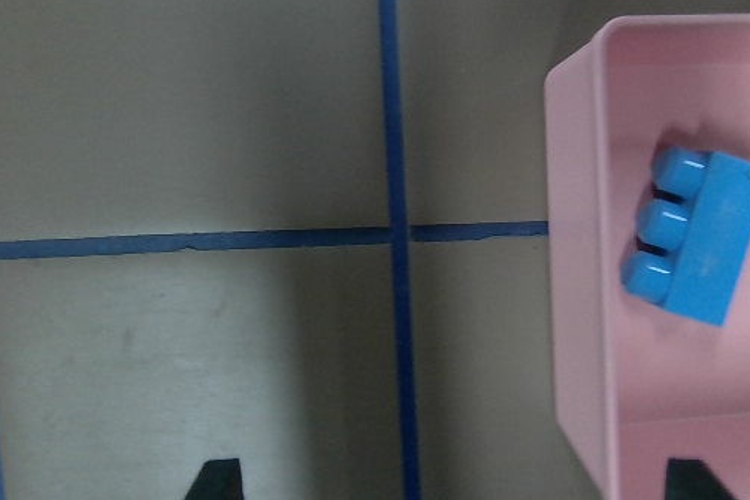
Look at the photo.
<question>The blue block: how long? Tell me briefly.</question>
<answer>Around 3.7 in, longest side.</answer>
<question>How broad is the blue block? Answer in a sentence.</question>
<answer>My estimate is 2.5 in.</answer>
